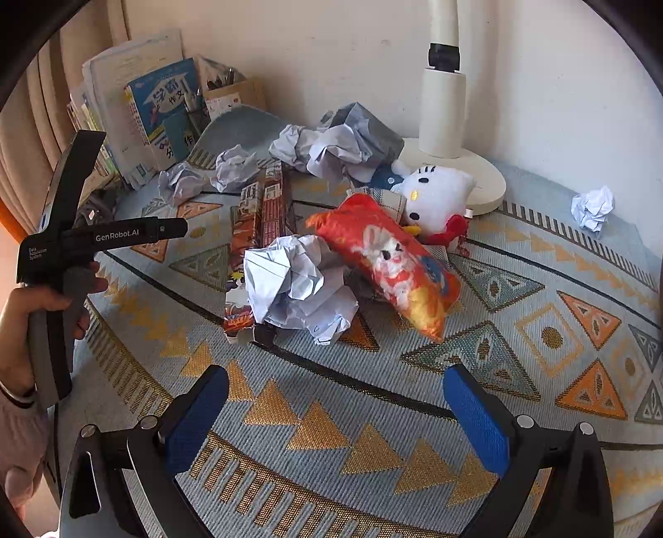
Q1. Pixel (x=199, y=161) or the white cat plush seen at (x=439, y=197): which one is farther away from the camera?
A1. Pixel (x=199, y=161).

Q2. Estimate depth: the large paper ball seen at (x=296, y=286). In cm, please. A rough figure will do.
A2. 10 cm.

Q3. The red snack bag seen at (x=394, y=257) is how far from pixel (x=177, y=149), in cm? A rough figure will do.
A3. 47 cm.

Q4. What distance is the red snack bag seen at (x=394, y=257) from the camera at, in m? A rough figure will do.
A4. 0.10 m.

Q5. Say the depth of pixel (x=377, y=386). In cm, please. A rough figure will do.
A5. 11 cm.

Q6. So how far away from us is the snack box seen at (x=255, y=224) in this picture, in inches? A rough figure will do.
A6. 7 in.

